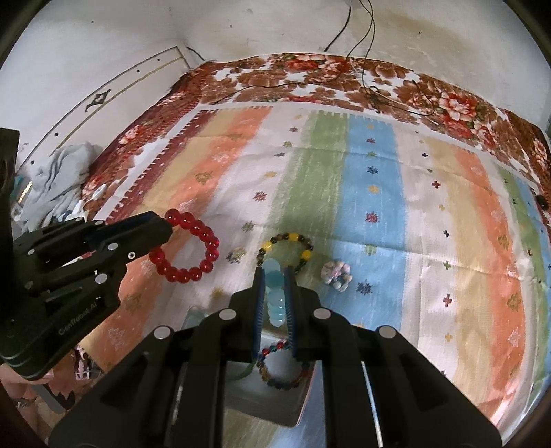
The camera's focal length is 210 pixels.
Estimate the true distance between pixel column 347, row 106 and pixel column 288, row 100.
0.183 m

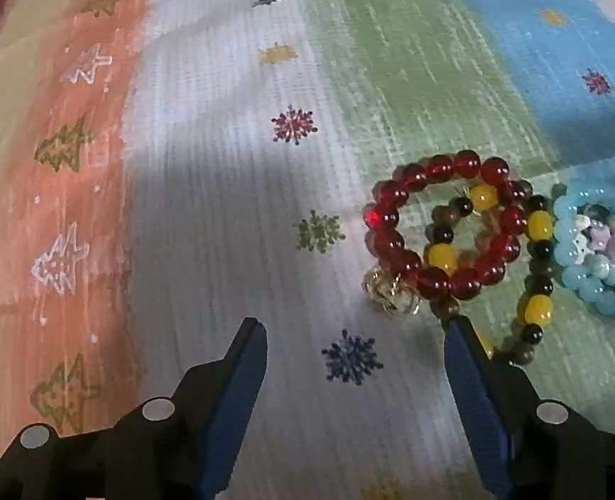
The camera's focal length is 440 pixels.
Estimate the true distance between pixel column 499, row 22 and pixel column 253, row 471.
0.294 m

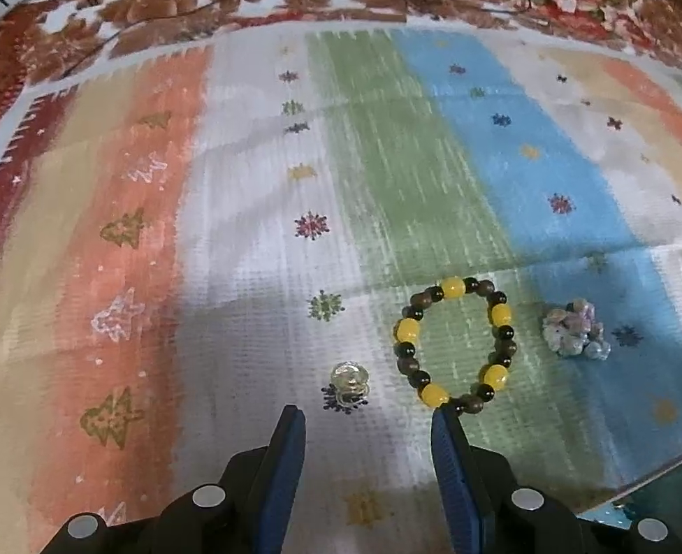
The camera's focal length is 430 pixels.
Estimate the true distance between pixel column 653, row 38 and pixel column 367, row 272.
0.924 m

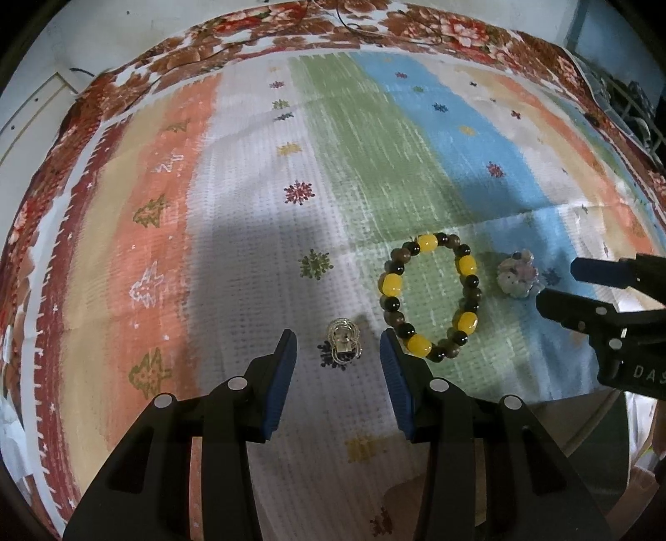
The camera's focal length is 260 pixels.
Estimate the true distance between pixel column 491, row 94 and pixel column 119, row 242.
0.558 m

